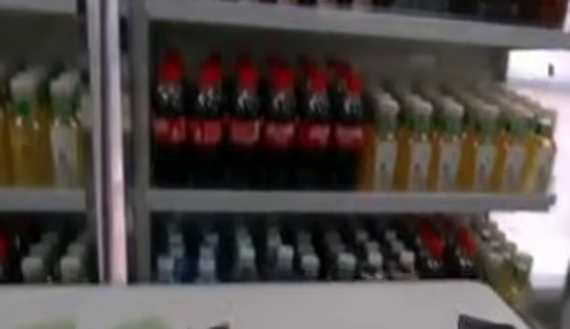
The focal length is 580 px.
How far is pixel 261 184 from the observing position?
3.898ft

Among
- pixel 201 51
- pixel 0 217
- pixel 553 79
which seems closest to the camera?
pixel 0 217

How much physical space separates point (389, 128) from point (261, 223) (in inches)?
15.40

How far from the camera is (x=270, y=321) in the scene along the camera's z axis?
0.569 meters

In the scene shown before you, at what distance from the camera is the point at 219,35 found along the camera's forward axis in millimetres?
1418

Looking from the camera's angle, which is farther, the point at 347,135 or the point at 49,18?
the point at 49,18

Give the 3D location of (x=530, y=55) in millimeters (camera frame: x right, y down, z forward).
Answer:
(674, -299, 1559)

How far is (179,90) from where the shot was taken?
1124 mm

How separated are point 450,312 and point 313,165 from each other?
0.624 metres

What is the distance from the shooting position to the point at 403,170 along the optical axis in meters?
1.210

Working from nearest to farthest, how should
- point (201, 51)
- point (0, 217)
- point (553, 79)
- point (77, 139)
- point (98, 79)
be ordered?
point (98, 79)
point (77, 139)
point (0, 217)
point (201, 51)
point (553, 79)

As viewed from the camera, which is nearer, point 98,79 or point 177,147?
point 98,79

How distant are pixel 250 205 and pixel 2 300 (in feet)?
2.034

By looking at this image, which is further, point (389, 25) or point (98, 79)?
point (389, 25)

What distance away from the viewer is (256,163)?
3.877 feet

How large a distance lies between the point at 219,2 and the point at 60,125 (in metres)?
0.367

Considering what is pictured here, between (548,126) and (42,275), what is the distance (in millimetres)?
1093

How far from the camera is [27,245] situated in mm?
1242

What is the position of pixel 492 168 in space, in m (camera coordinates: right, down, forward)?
(0.451, 0.009, 1.229)

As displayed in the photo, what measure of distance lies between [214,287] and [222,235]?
718mm

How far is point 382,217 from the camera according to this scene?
1.443m

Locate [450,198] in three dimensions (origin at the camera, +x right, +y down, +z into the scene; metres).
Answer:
(0.352, 0.072, 1.206)

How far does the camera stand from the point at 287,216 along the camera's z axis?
55.59 inches
